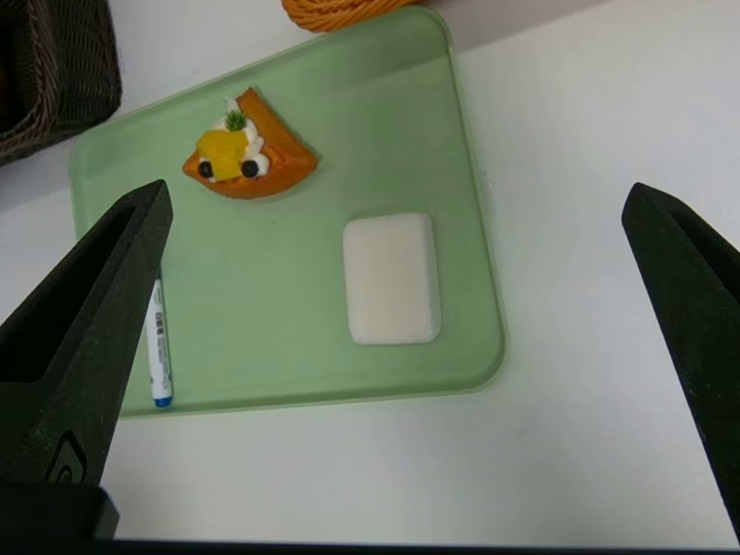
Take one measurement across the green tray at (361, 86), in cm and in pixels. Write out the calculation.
Actual span ≈ 27.1 cm
Edge pixels: (249, 66), (313, 402)
Apparent span = √((313 − 249)² + (402 − 66)²) = 342 px
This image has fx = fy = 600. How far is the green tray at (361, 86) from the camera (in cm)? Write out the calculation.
Distance = focal length × actual span / apparent span = 600 × 27.1 / 342 = 47.5 cm
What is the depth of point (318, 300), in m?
0.448
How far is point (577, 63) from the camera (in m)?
0.374
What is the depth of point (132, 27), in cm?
55.4
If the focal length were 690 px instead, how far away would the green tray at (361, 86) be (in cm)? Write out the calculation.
Distance = focal length × actual span / apparent span = 690 × 27.1 / 342 = 54.7 cm
